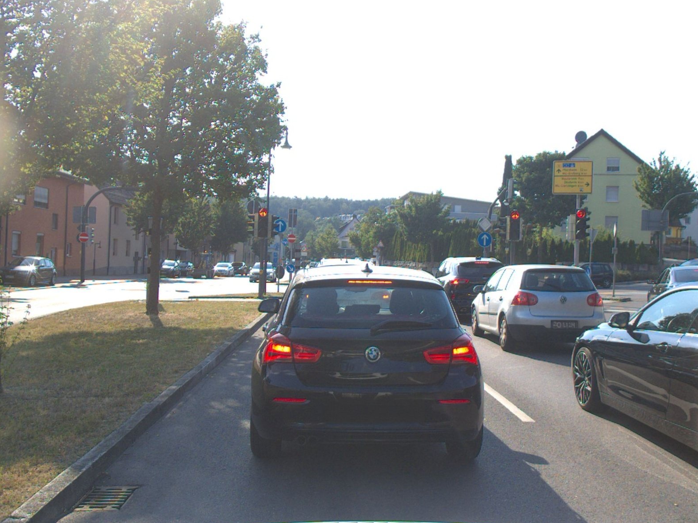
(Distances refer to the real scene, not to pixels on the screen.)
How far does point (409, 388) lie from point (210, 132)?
13831 millimetres

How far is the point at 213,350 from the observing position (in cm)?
1092

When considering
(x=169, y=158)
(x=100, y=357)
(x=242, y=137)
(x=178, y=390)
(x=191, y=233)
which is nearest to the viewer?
(x=178, y=390)

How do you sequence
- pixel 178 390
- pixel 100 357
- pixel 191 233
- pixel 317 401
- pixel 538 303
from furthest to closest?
pixel 191 233
pixel 538 303
pixel 100 357
pixel 178 390
pixel 317 401

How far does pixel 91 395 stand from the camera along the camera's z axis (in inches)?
283

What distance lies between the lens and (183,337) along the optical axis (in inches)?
500

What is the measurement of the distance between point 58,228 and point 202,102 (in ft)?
132

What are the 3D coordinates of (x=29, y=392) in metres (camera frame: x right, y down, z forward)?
(-3.20, 1.25, 7.15)

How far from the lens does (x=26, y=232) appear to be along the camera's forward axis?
150 ft

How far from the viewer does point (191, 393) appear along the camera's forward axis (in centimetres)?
809

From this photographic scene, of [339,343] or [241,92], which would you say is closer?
[339,343]

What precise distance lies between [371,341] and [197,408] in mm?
3016

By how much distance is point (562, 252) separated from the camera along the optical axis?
56.8 m

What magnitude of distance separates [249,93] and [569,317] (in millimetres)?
10046

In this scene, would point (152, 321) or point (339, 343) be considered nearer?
point (339, 343)

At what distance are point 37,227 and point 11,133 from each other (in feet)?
146

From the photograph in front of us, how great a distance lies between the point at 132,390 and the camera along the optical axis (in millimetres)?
7403

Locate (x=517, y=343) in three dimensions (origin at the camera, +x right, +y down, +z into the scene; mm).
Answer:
(2912, 1360, 12457)

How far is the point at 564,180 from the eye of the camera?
28.4 m

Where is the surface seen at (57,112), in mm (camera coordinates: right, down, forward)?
(-2732, -1330, 6686)

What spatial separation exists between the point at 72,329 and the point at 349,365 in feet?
34.3

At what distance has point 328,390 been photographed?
487cm

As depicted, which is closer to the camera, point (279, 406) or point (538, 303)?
point (279, 406)
